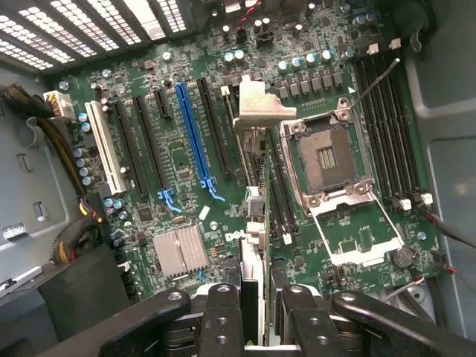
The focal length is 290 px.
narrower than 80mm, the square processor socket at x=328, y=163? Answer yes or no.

yes

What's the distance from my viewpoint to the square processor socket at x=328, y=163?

~279mm

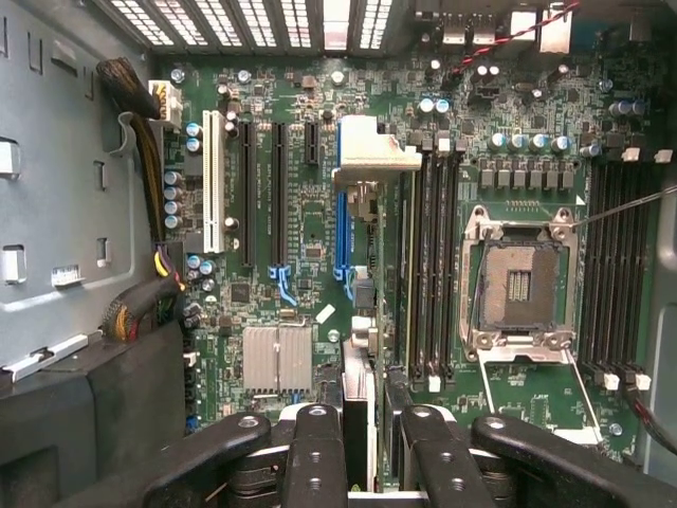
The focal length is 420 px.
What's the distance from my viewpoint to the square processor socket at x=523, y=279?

~272mm

